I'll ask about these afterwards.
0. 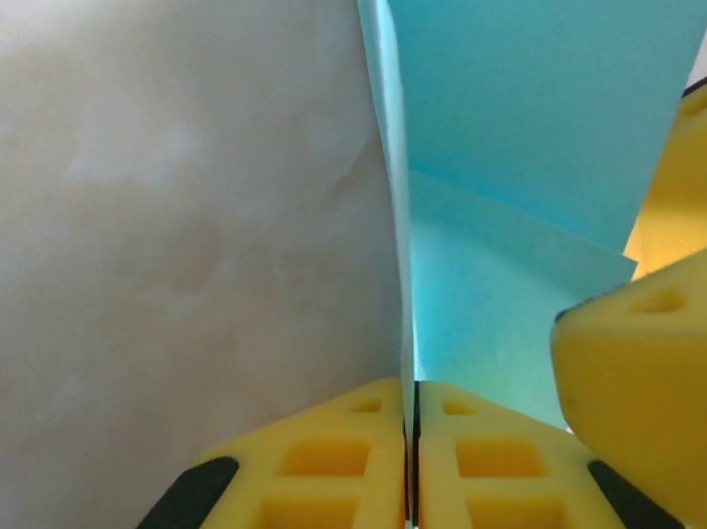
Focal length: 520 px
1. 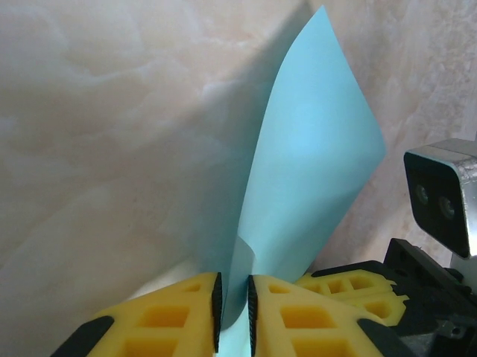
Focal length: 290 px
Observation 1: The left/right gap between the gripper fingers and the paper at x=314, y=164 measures 4 cm right.
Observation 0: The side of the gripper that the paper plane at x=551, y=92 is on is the right.
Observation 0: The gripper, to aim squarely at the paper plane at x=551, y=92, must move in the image up.
